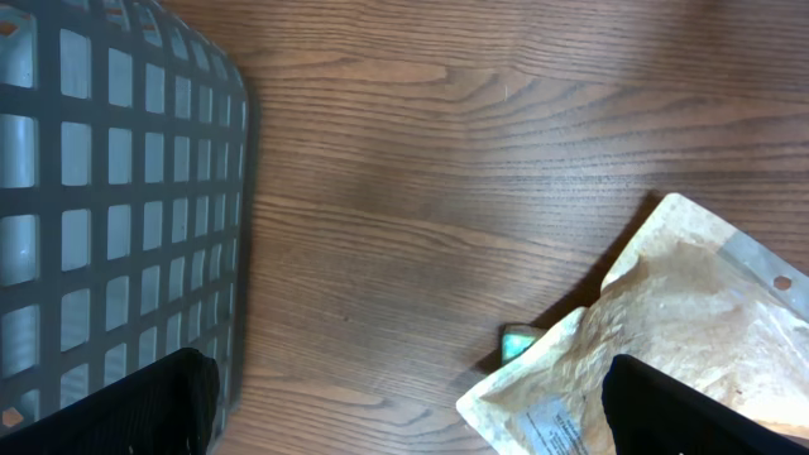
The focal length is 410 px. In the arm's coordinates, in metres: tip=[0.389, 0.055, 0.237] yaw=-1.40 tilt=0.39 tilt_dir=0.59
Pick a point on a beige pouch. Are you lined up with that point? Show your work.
Beige pouch: pixel (692, 311)
Spot straight below the gripper: (455, 241)
Offset right in the picture ≈ 0.141 m
Offset up in the picture ≈ -0.027 m
Picture right, in the arm's axes = (cos(yaw), sin(yaw)) = (cos(-1.40), sin(-1.40)) = (0.170, -0.985)
Picture up, in the arm's axes = (-sin(yaw), cos(yaw)) = (0.985, 0.170)
Move = offset right × picture right + offset up × picture up = 0.141 × (0.170, -0.985) + (-0.027) × (0.985, 0.170) = (-0.003, -0.143) m
Target = tip + move = (0.389, 0.055) + (-0.003, -0.143) = (0.386, -0.088) m
Length of the move = √((-0.003)² + (-0.143)²) = 0.143 m
Lined up (within 0.02 m)? 0.143 ≥ 0.02, so no
